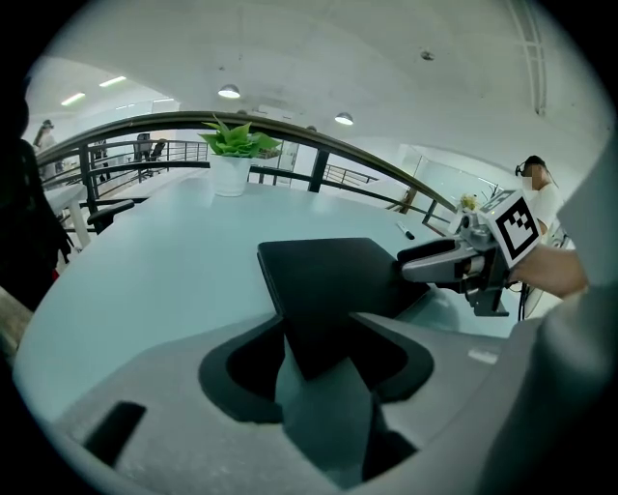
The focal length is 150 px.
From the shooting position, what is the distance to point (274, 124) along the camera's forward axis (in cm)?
53.5

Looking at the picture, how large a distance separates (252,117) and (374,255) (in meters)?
0.733

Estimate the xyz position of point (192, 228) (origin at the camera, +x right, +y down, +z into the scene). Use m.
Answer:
(-0.189, -0.025, 0.189)

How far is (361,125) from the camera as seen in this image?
13.101ft

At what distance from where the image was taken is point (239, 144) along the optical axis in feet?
0.870

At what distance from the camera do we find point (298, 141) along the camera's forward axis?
62.8 centimetres

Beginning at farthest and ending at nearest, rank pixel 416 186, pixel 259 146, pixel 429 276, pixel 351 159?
pixel 416 186 > pixel 351 159 > pixel 259 146 > pixel 429 276

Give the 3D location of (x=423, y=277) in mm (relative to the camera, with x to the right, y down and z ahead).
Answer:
(136, 41, 155)

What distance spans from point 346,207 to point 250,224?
391 mm

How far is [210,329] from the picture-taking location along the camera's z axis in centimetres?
9.2

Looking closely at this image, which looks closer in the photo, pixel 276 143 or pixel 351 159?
pixel 276 143

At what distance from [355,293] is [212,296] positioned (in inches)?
5.24

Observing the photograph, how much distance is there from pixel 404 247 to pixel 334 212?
0.728ft

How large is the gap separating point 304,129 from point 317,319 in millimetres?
781

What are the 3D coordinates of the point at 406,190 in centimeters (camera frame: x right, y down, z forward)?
(211.9, -124.4, 293.8)

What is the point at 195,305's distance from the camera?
102mm

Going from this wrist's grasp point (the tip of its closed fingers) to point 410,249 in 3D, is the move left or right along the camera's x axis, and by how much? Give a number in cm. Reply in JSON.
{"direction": "right", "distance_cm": 16.2}

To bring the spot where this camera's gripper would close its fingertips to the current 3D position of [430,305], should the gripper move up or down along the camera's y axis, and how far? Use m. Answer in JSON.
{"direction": "down", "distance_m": 0.038}

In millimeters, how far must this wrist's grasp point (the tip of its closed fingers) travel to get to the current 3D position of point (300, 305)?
19

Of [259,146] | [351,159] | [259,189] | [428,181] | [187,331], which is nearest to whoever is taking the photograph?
[187,331]

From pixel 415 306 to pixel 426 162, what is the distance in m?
6.126

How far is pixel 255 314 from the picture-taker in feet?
0.379

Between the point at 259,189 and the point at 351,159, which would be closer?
the point at 259,189

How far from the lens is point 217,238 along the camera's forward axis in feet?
0.618

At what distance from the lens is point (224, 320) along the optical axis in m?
0.102

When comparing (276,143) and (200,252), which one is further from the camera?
(276,143)

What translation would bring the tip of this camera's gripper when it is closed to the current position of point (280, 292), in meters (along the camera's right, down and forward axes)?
(-0.036, -0.014, 0.006)
